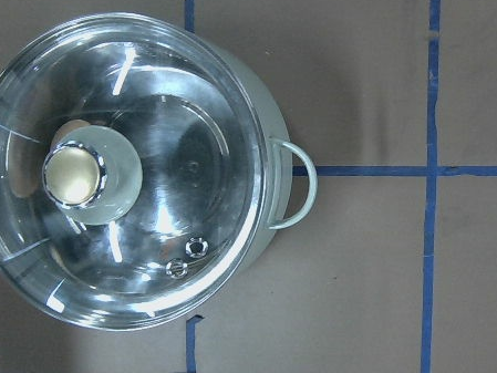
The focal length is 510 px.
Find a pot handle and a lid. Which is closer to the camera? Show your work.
Pot handle: pixel (286, 223), depth ≈ 40.4 cm
Lid: pixel (116, 159), depth ≈ 35.6 cm
Compare the depths: 35.6 < 40.4
Closer: lid
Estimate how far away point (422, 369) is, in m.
0.526
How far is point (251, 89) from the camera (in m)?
0.403
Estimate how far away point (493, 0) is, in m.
0.488
